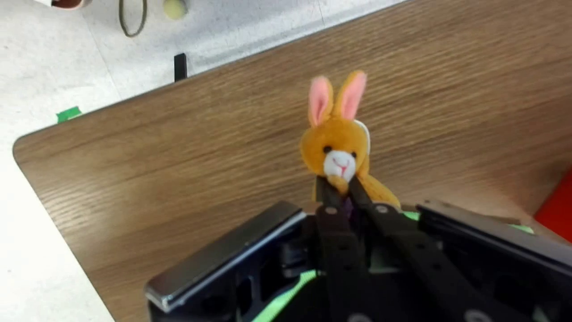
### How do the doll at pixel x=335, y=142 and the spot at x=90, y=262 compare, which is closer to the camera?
Measured from the camera, the closer of the doll at pixel x=335, y=142 and the spot at x=90, y=262 is the doll at pixel x=335, y=142.

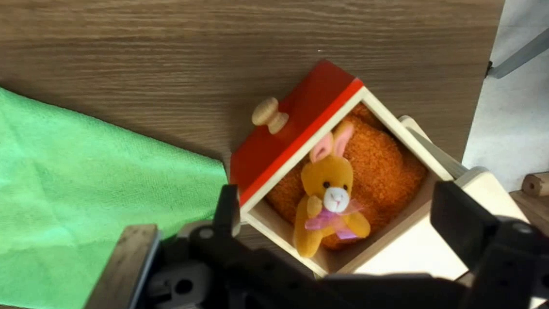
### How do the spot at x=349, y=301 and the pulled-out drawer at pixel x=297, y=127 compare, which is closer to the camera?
Measured from the camera, the closer of the spot at x=349, y=301 and the pulled-out drawer at pixel x=297, y=127 is the spot at x=349, y=301.

